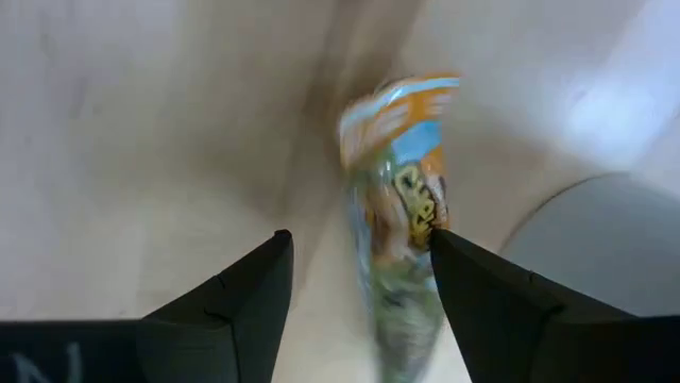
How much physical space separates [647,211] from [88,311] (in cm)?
19.7

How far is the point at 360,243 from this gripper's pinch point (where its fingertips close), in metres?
0.01

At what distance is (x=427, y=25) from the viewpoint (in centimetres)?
9.8

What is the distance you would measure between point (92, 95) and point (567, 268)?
0.519ft

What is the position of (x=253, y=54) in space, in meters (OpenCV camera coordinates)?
(-0.022, -0.035, 0.090)

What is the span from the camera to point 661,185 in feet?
0.52

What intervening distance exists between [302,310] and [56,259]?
8.4 centimetres

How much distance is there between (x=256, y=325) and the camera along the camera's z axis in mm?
69

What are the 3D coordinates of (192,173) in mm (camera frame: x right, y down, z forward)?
(-42, -5, 101)

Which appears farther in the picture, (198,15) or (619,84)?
(619,84)

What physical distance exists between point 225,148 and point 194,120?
1.1cm

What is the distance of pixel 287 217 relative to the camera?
0.383 feet

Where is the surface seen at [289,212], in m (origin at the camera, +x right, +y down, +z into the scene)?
(-0.016, 0.007, 0.116)

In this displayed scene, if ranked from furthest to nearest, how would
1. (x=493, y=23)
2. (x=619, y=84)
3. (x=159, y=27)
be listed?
1. (x=619, y=84)
2. (x=493, y=23)
3. (x=159, y=27)

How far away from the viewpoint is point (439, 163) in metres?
0.11

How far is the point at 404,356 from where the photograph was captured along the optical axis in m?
0.14

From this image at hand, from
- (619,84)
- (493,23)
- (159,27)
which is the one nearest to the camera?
(159,27)

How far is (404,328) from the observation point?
13.1 centimetres

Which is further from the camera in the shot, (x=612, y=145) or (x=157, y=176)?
(x=612, y=145)

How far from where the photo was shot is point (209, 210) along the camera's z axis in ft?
0.35

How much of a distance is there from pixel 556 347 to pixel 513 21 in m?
0.09

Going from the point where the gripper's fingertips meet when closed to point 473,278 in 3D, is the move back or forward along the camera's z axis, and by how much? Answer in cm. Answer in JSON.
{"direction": "back", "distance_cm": 2.8}

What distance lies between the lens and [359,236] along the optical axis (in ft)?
0.39

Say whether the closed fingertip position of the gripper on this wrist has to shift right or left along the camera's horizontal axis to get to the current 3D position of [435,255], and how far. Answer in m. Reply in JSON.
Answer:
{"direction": "right", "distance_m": 0.019}

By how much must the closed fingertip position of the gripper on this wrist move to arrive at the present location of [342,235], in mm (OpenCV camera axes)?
(-9, -2, 17)

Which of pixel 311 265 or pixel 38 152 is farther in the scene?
pixel 311 265

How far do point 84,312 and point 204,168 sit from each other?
0.07m
